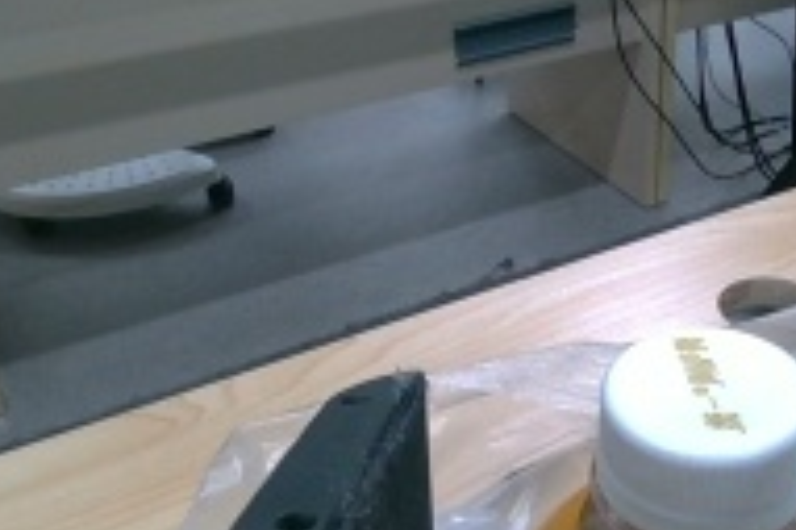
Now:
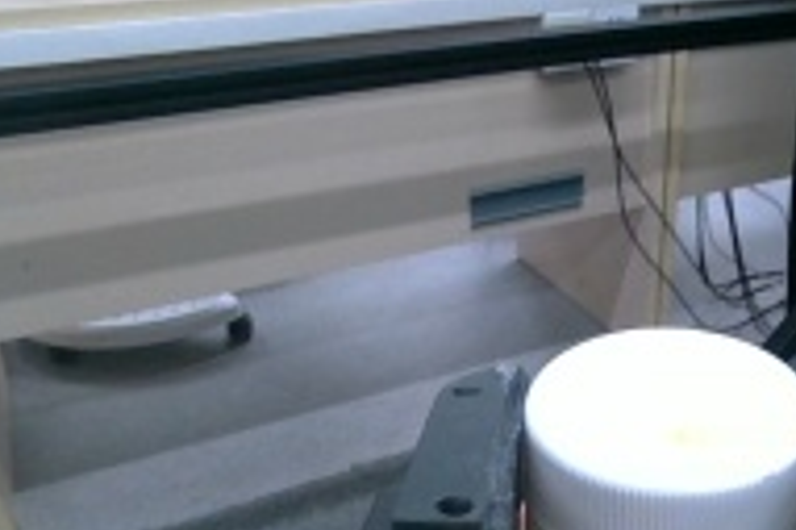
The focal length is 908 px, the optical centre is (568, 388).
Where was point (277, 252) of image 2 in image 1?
[250, 97]
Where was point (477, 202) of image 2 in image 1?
[461, 37]
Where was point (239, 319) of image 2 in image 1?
[219, 183]
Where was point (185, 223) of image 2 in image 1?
[147, 65]
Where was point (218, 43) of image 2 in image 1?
out of view
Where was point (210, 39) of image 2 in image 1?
out of view
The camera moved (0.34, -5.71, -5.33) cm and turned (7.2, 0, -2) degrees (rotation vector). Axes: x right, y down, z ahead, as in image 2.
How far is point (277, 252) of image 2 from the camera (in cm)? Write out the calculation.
Same point in image 1: (250, 97)
Lens distortion: small
Corrected for the turn = (250, 97) rotated by (-7.2, 0, 2) degrees = (268, 208)
Disparity in y = 208 - 252 = -44 px
Pixels from centre = 208 - 388 = -180 px
Depth = (focal length * move down - pixels from centre * move ahead) / disparity = (908 * (-5.71) - (-180) * (-5.33)) / (-44) = (-5184.68 - 959.4) / (-44) = -6144.08 / (-44) = 139.6 cm
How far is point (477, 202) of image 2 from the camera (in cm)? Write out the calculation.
Same point in image 1: (461, 37)
Lens distortion: small
Corrected for the turn = (461, 37) rotated by (-7.2, 0, 2) degrees = (475, 159)
Disparity in y = 159 - 202 = -43 px
Pixels from centre = 159 - 388 = -229 px
Depth = (focal length * move down - pixels from centre * move ahead) / disparity = (908 * (-5.71) - (-229) * (-5.33)) / (-43) = (-5184.68 - 1220.57) / (-43) = -6405.25 / (-43) = 149.0 cm
